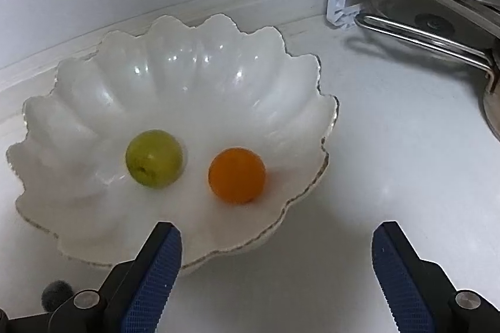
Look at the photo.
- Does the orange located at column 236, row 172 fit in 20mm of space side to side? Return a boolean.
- false
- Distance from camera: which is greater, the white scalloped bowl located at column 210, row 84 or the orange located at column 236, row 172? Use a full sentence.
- When the white scalloped bowl located at column 210, row 84 and the orange located at column 236, row 172 are compared by camera distance, the farther is the white scalloped bowl.
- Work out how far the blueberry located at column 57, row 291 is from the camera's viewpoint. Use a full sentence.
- The scene depth at the blueberry located at column 57, row 291 is 215mm.
